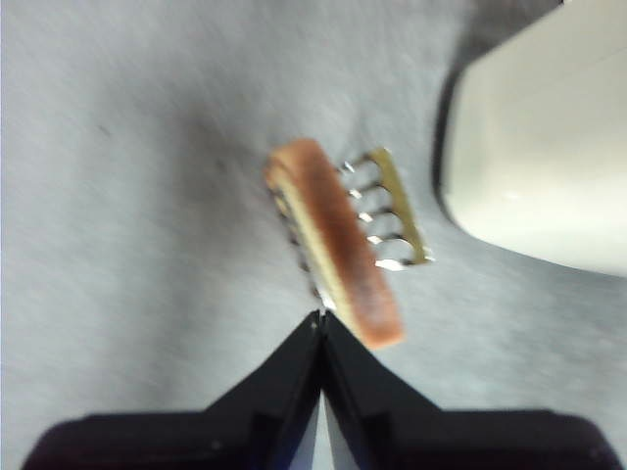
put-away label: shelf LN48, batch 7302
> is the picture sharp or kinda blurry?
it's fairly blurry and soft all over.
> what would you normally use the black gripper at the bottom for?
grabbing and picking things up
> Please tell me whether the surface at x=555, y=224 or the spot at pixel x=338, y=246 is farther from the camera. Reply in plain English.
Ranking the surface at x=555, y=224 and the spot at pixel x=338, y=246 by depth, the farther comes out as the surface at x=555, y=224.
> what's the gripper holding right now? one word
nothing
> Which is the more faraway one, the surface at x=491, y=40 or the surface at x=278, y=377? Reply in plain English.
Of the surface at x=491, y=40 and the surface at x=278, y=377, the one with the larger depth is the surface at x=491, y=40.
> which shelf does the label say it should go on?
shelf LN48
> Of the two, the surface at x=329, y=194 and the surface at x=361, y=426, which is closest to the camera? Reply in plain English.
Of the surface at x=329, y=194 and the surface at x=361, y=426, the camera is closer to the surface at x=361, y=426.
